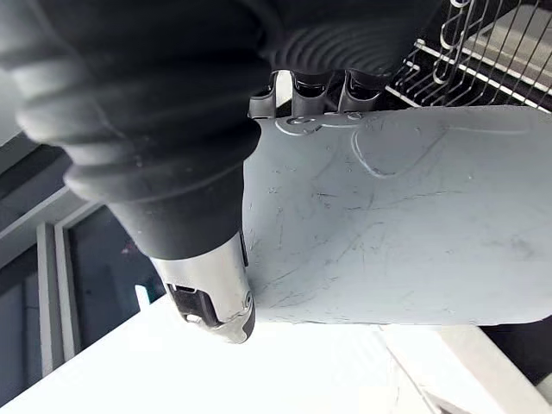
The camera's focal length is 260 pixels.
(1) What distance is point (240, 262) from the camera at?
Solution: About 7.8 cm.
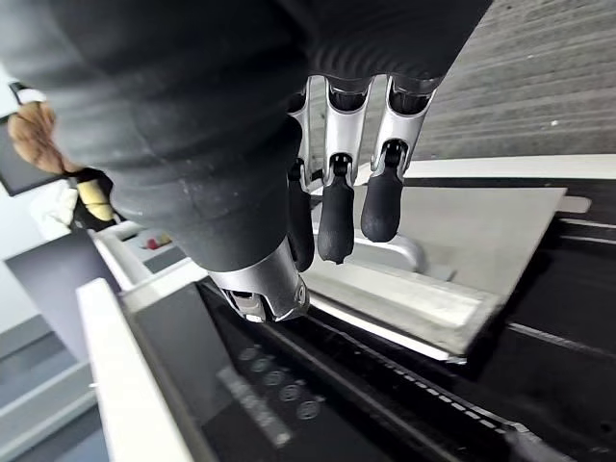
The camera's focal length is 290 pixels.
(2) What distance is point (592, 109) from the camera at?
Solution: About 48.0 cm.
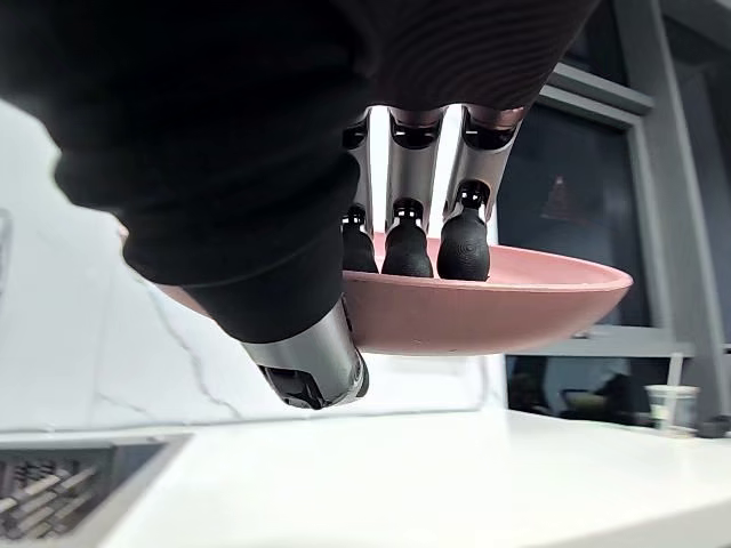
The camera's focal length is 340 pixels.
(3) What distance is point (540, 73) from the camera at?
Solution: About 7.2 cm.
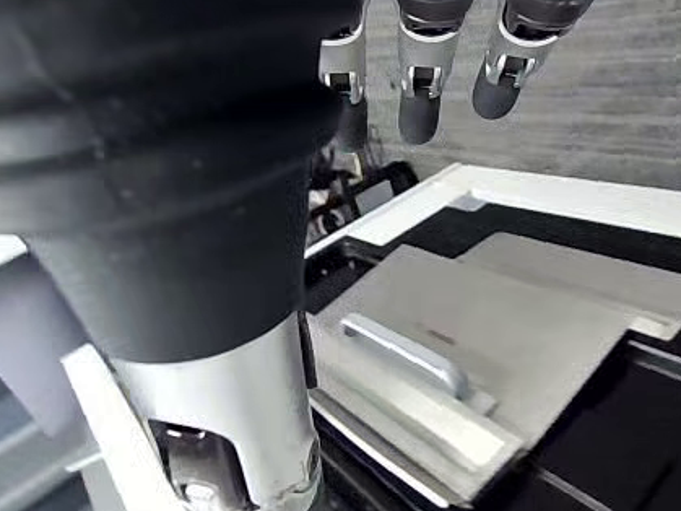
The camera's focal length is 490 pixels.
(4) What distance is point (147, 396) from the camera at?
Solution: About 7.1 cm.
